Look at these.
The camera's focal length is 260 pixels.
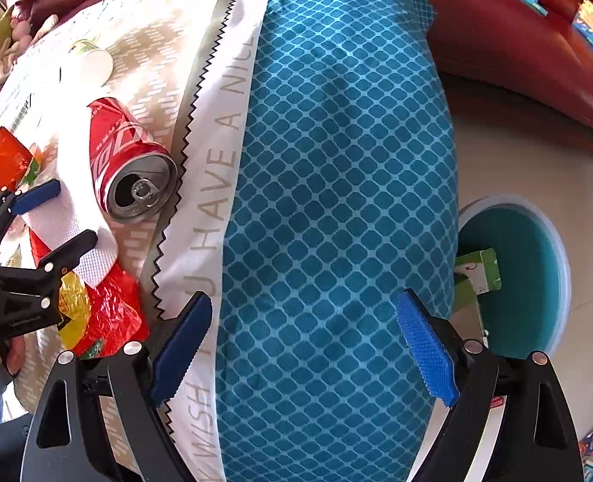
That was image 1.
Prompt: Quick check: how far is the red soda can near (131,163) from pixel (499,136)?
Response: 0.956 metres.

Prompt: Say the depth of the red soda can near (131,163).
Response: 0.119 metres.

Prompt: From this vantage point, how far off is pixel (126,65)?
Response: 0.194 metres.

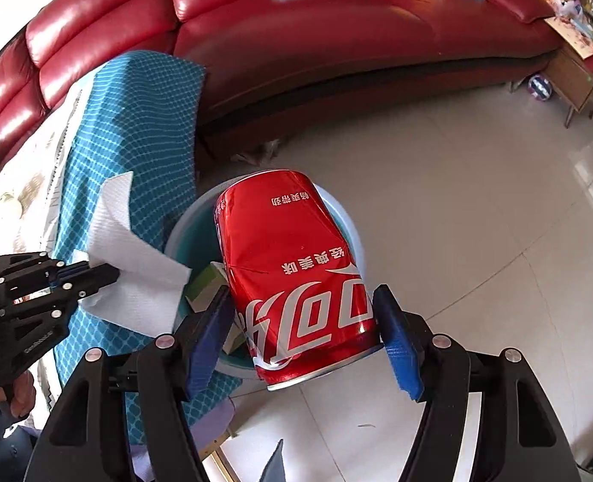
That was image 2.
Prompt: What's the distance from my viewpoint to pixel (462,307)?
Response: 0.599 metres.

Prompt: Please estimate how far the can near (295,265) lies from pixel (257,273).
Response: 0.015 metres.

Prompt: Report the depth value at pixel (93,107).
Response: 0.323 metres.

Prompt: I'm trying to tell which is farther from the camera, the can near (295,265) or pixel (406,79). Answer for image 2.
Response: Pixel (406,79).

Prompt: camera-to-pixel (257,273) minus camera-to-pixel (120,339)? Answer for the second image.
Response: -0.090 metres.

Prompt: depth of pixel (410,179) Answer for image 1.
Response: 0.148 metres.

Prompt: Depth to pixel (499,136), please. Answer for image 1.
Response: 0.622 metres.

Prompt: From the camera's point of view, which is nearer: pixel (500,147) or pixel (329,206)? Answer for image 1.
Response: Pixel (329,206).

